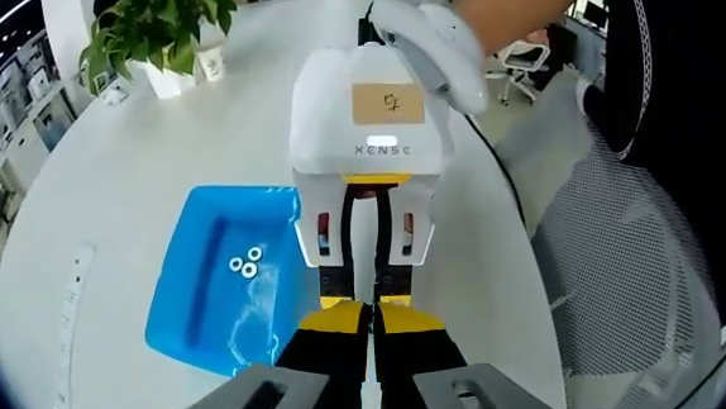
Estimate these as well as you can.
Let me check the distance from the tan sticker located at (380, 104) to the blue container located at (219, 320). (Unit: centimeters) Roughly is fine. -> 23 centimetres
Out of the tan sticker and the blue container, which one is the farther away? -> the blue container
